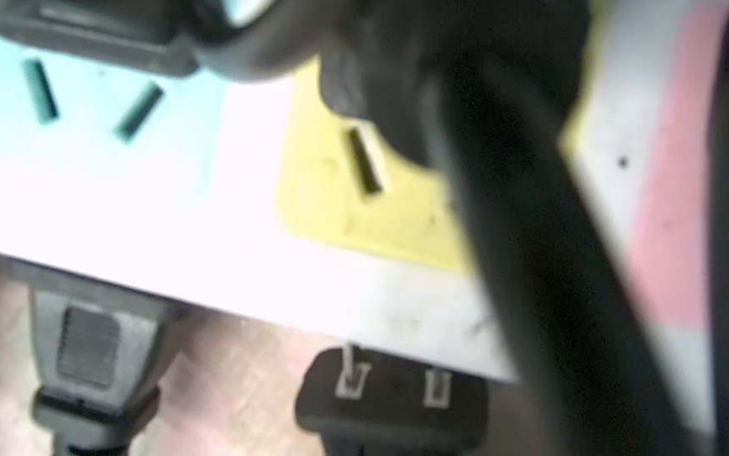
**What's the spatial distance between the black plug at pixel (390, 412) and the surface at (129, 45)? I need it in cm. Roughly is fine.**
That's roughly 6cm.

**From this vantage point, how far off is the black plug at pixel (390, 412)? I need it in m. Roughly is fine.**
It's about 0.08m away.

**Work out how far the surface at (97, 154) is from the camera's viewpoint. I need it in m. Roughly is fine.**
About 0.08m.

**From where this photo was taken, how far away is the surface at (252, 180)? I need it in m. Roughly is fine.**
0.08m.

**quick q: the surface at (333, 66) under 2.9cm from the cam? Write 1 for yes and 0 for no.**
0

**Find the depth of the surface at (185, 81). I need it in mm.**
I'd estimate 80mm.

